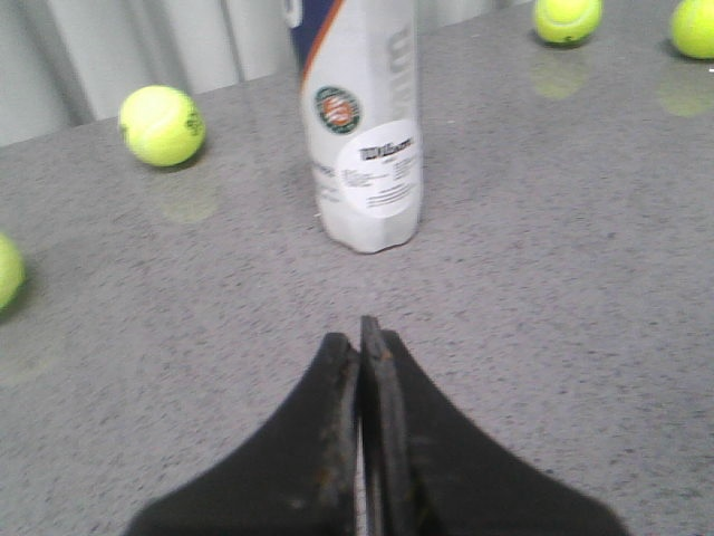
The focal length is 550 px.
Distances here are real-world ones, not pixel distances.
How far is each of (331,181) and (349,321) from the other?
8.8cm

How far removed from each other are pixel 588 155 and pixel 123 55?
447 millimetres

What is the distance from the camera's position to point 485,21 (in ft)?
2.168

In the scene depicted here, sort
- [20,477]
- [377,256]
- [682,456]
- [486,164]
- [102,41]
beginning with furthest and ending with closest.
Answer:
[102,41] → [486,164] → [377,256] → [20,477] → [682,456]

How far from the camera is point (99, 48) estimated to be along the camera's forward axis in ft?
1.754

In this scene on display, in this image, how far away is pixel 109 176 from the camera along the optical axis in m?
0.479

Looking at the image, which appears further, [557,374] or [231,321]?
[231,321]

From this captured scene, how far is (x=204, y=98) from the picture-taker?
1.887 feet

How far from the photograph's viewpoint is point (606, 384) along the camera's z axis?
291 mm

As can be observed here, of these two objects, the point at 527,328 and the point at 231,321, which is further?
the point at 231,321

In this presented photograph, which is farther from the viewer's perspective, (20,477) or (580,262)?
(580,262)

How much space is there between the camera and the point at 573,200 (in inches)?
15.88

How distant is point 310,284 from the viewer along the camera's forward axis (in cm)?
36.3

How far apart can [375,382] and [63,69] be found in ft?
1.846

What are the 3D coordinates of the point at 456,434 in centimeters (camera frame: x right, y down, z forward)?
(1.4, 2.7, 7.8)

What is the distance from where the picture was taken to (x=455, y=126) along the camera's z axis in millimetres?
493

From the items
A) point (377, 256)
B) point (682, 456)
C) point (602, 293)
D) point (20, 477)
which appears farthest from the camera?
point (377, 256)

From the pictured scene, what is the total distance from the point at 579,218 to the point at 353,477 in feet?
1.141

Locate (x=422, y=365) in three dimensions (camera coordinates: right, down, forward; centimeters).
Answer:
(3.6, 6.9, 30.9)

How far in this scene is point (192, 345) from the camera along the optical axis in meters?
0.333

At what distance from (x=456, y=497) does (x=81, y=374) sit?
1.045 feet

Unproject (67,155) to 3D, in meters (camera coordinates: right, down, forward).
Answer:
(-0.270, -0.081, 0.512)

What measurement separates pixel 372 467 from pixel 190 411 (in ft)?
0.742
